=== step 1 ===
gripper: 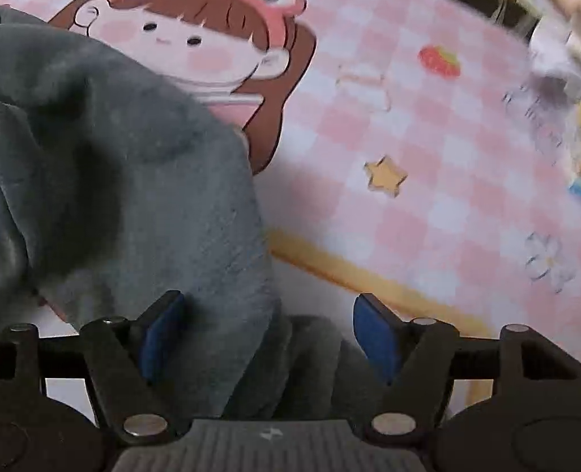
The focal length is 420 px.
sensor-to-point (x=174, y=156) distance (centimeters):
16.9
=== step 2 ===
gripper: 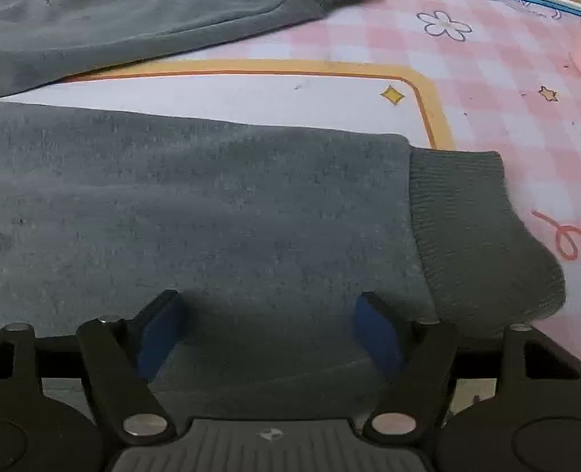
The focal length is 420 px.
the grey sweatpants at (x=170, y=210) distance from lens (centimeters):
17.5
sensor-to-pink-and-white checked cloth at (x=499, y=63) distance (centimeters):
25.6
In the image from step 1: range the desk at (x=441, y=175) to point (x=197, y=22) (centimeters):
21.0
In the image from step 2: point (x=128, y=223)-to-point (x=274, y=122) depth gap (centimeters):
4.3
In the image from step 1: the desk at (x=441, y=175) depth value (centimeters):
23.2
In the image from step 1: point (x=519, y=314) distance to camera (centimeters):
19.4
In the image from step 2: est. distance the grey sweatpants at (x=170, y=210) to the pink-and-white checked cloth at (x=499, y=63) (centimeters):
24.3
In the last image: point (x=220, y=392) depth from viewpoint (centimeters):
13.8
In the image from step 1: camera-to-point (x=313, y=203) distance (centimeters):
21.9
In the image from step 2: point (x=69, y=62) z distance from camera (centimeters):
22.4
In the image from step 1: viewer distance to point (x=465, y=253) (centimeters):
20.9
